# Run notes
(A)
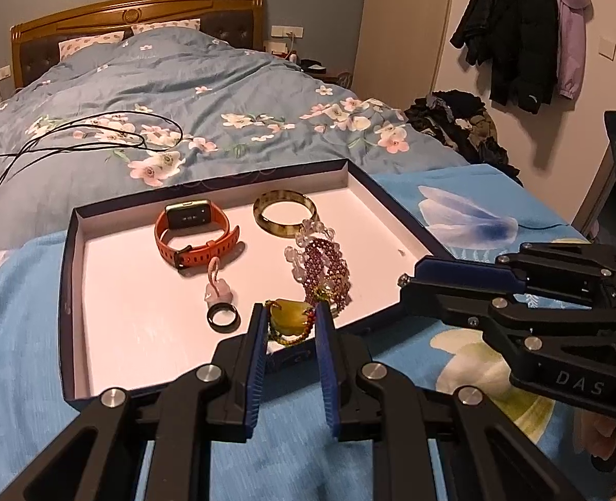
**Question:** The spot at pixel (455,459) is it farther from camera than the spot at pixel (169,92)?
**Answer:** no

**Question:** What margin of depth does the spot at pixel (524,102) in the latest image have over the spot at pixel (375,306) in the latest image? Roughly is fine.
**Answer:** Estimated 768 millimetres.

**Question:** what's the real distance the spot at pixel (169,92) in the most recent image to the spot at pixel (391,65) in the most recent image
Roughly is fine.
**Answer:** I get 1773 millimetres.

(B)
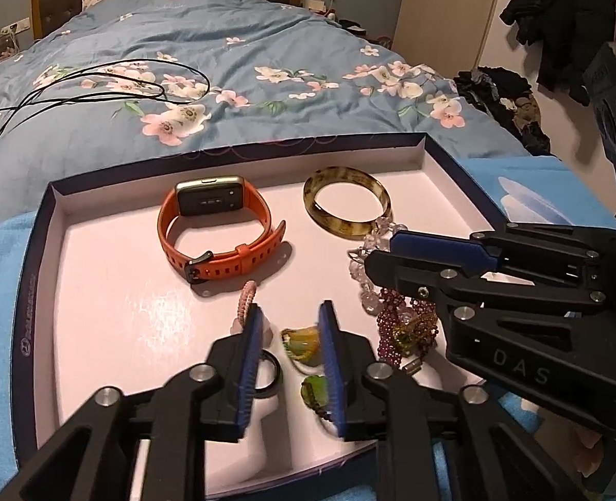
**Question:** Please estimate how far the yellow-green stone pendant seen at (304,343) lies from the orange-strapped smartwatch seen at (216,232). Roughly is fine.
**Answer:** I get 87 millimetres.

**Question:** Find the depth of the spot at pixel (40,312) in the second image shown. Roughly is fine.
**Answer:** I'd estimate 119 millimetres.

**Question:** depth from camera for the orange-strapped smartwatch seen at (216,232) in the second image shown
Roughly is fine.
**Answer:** I'd estimate 187 millimetres.

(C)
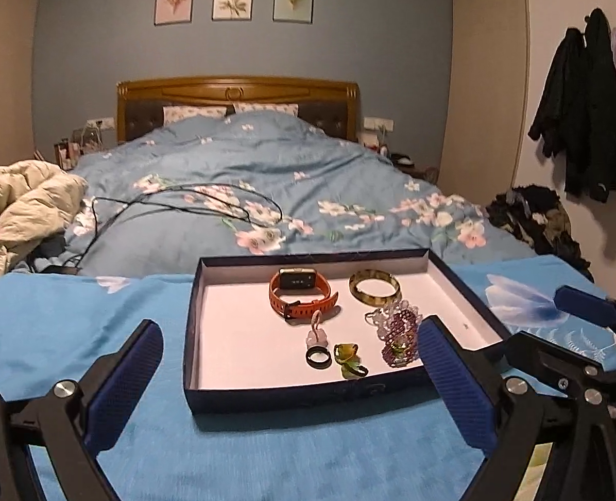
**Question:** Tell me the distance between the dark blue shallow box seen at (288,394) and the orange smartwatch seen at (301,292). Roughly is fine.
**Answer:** Straight line: 158 millimetres.

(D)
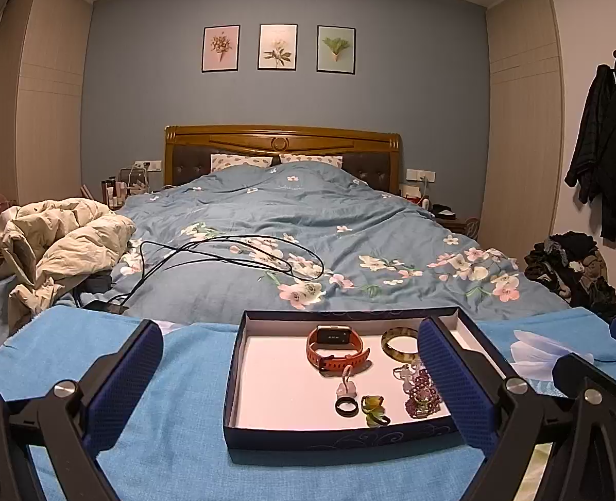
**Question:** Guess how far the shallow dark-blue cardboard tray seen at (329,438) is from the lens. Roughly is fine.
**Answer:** 227 millimetres, roughly.

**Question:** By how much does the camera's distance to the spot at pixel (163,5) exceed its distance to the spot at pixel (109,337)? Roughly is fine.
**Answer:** Close to 1542 millimetres.

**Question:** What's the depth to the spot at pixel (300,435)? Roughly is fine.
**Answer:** 223 millimetres, roughly.

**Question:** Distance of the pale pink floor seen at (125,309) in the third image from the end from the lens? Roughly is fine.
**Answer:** Its depth is about 146 millimetres.

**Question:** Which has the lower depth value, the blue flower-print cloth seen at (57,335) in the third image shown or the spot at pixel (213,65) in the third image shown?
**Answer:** The blue flower-print cloth seen at (57,335) in the third image shown is the nearer one.

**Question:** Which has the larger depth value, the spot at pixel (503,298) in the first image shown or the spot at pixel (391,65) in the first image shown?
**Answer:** Looks like the spot at pixel (391,65) in the first image shown.

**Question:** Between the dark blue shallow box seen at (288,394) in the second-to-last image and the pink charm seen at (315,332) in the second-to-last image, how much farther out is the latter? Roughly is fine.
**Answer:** It's 73 millimetres farther away.

